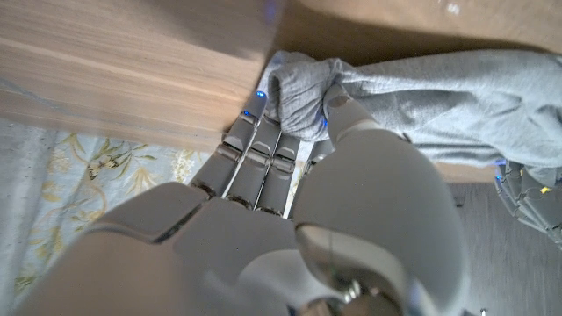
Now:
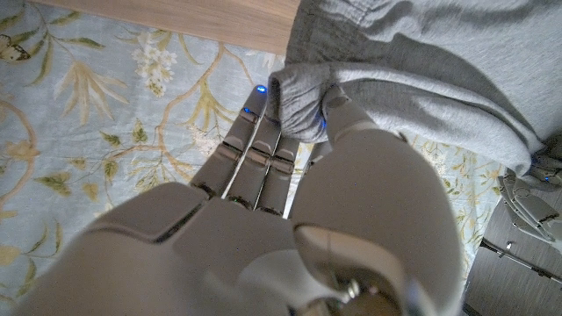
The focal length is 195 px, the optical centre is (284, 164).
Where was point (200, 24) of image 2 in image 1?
[210, 150]
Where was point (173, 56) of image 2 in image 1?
[192, 162]
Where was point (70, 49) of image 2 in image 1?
[139, 161]
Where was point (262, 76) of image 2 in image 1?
hidden
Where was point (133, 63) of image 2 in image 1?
[170, 166]
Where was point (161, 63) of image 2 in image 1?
[185, 166]
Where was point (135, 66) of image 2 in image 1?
[171, 168]
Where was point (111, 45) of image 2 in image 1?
[160, 158]
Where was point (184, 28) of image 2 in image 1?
[201, 150]
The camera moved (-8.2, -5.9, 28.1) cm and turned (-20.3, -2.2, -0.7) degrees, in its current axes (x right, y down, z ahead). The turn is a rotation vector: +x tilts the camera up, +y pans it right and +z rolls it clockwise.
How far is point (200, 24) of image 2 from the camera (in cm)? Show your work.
Same point in image 1: (210, 150)
Lens distortion: small, but non-square pixels can throw off triangulation
Depth by eye ≈ 31.4 cm
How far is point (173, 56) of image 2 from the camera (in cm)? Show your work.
Same point in image 1: (192, 162)
Lens distortion: small, but non-square pixels can throw off triangulation
Depth by eye ≈ 38.0 cm
